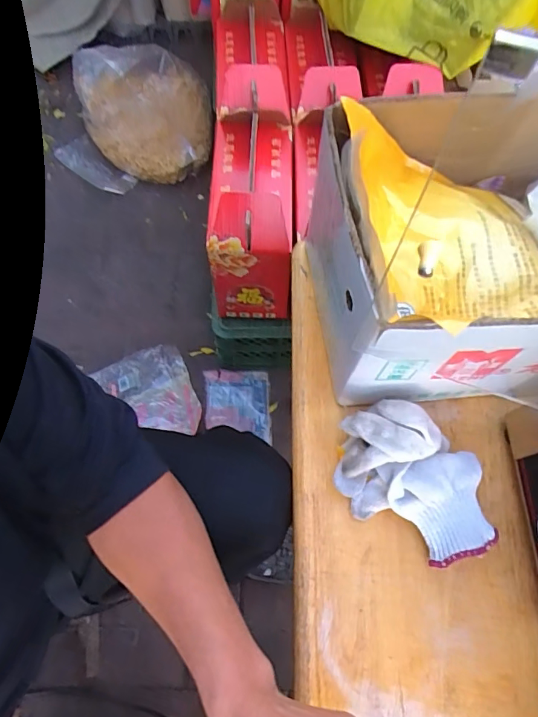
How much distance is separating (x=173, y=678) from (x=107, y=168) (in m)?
1.30

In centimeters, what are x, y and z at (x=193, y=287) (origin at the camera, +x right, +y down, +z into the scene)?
(-19.9, -18.8, 118.9)

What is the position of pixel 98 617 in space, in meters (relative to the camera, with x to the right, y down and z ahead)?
(-0.340, 0.515, 0.894)

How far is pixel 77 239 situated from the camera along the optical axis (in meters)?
1.29

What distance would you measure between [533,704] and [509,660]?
3.6 cm

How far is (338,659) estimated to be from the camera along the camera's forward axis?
1.360 ft

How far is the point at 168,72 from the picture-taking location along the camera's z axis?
1.28 m

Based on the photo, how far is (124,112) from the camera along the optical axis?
125.8 cm

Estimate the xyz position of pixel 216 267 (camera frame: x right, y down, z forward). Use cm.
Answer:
(-9.1, -15.6, 77.0)

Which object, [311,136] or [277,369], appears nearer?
[311,136]

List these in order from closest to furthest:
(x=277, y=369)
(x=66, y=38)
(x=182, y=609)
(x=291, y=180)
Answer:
(x=182, y=609), (x=291, y=180), (x=277, y=369), (x=66, y=38)

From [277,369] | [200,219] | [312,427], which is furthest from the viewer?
[200,219]

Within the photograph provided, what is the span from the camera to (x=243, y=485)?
49.9cm

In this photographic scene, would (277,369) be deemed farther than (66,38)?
No

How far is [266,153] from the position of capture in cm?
81.6

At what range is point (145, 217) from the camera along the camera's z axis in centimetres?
131.0

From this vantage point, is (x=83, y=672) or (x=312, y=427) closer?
(x=312, y=427)

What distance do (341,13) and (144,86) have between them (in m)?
0.72

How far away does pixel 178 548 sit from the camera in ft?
1.31

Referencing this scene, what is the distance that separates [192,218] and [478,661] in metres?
1.19

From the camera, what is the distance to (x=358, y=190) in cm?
33.3

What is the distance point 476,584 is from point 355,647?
5.26 inches

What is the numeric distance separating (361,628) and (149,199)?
1232 mm
